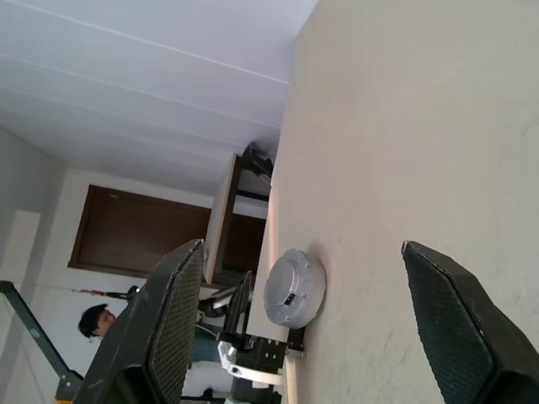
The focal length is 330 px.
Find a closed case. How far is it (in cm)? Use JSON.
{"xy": [294, 287], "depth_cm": 41.3}
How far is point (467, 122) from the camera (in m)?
0.252
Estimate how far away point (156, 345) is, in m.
0.067
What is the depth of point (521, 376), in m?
0.061
